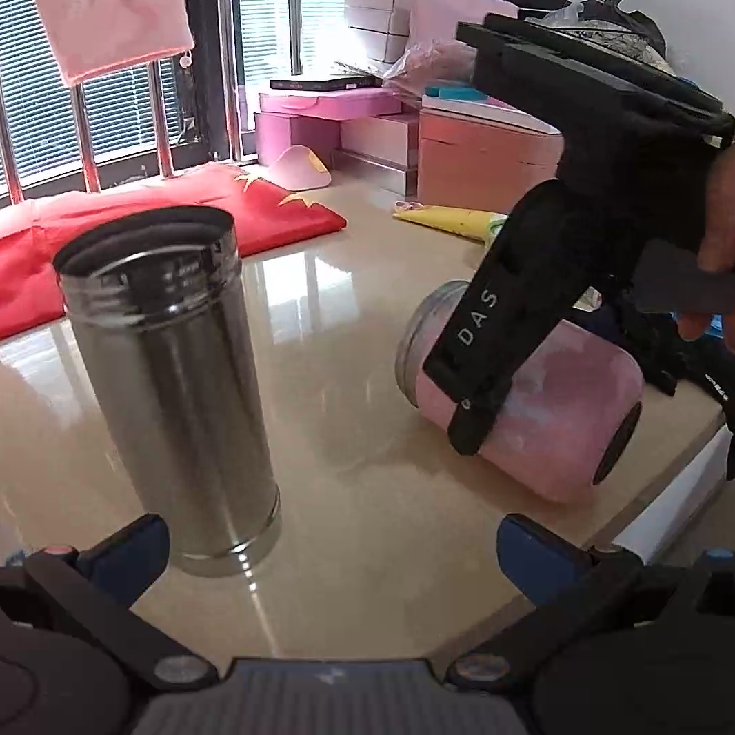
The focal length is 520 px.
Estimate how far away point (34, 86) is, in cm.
62.3
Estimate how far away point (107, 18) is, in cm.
52.2
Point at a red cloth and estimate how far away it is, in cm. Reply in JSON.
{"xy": [27, 289], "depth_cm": 47.0}
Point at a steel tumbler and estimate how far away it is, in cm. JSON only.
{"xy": [177, 380], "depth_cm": 16.5}
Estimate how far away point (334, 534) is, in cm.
24.6
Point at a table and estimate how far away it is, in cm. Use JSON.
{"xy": [371, 345], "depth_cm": 37.9}
